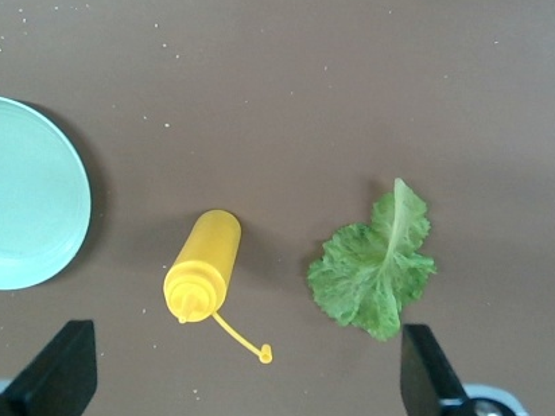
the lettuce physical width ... 0.138 metres
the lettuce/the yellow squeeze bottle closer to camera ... the yellow squeeze bottle
